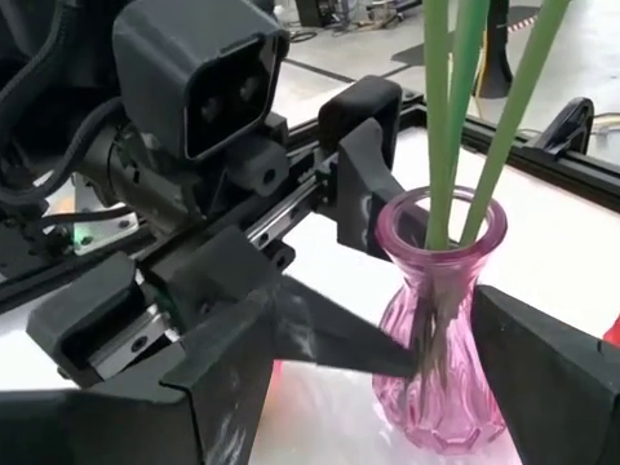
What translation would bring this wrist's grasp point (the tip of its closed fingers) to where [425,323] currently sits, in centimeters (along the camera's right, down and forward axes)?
(2.1, 1.1, 2.8)

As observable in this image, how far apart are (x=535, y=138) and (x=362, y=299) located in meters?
0.193

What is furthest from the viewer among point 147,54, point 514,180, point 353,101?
point 514,180

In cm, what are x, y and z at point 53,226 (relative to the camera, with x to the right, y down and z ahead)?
(-20.1, -0.5, 33.9)

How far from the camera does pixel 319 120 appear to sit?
8.24 inches

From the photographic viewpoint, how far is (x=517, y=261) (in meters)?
0.255

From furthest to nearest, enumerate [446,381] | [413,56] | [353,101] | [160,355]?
1. [413,56]
2. [353,101]
3. [446,381]
4. [160,355]

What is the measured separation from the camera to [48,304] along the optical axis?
0.434 ft

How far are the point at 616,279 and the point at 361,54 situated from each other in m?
3.449

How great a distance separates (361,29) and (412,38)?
767 millimetres

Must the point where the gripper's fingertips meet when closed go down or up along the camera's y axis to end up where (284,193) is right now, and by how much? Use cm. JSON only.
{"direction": "up", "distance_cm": 3.7}

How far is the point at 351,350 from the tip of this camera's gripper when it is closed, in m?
0.042

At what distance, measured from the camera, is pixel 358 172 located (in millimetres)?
181

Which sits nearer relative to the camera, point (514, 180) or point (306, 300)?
point (306, 300)

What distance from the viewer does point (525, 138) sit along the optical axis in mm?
324

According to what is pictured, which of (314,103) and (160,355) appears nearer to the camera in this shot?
(160,355)

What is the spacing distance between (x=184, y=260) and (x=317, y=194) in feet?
0.257

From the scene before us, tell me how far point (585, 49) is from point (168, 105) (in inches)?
122.52

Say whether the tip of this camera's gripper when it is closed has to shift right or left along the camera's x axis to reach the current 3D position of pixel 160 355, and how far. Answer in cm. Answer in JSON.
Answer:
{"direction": "left", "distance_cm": 4.2}

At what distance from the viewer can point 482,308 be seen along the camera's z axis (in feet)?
0.319

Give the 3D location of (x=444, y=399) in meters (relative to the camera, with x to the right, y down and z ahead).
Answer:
(0.048, 0.059, 0.144)

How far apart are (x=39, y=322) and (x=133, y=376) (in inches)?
3.31

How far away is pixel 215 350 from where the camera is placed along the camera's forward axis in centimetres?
7.0

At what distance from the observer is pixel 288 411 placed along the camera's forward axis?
0.213m

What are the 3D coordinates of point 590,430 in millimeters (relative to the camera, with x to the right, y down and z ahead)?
(43, 31, 61)

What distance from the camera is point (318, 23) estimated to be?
4238 millimetres

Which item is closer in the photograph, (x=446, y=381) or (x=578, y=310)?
(x=446, y=381)
